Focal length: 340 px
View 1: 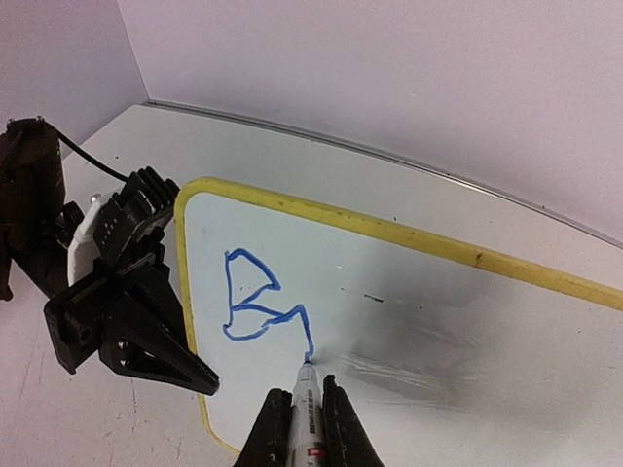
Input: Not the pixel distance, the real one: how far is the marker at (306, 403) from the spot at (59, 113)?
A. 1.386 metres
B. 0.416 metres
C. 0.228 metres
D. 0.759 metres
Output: D
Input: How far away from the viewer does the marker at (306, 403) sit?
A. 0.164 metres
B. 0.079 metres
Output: B
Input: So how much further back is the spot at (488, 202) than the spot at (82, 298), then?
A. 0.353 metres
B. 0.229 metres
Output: B
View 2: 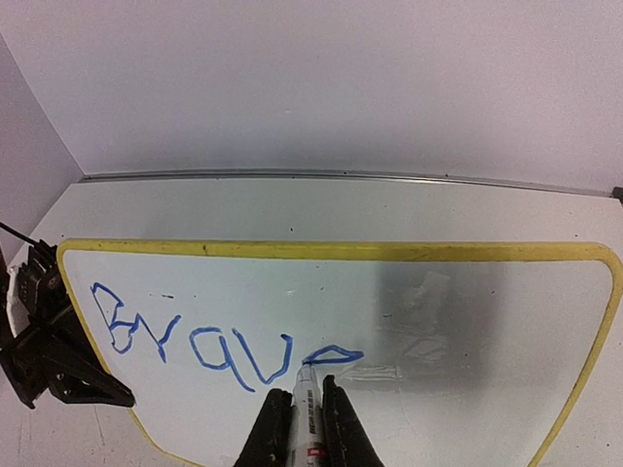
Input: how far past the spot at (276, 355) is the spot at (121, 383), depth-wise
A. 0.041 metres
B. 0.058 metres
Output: B
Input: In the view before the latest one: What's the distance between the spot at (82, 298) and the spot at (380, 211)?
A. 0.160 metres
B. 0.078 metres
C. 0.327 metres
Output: C
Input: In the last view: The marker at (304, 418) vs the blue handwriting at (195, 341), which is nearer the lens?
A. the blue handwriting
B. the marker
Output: B
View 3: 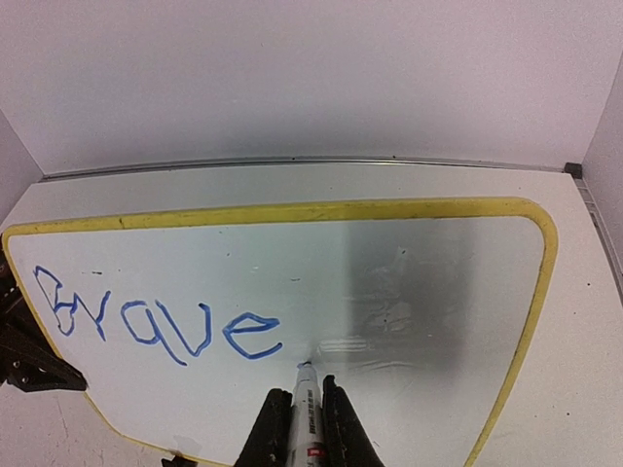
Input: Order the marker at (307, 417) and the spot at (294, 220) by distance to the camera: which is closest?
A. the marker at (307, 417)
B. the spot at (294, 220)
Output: A
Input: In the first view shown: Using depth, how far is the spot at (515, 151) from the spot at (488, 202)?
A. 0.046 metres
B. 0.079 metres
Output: B
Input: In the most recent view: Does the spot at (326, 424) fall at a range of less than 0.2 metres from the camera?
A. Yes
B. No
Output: A
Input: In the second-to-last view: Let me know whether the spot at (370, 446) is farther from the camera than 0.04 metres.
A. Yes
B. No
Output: A
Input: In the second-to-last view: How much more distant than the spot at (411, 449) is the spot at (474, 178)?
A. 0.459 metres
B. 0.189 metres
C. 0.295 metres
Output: C
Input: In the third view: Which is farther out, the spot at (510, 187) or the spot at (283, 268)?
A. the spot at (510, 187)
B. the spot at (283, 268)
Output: A
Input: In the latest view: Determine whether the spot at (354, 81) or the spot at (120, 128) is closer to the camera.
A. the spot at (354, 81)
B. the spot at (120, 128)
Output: A
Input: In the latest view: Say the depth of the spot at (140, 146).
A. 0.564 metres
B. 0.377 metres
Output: A
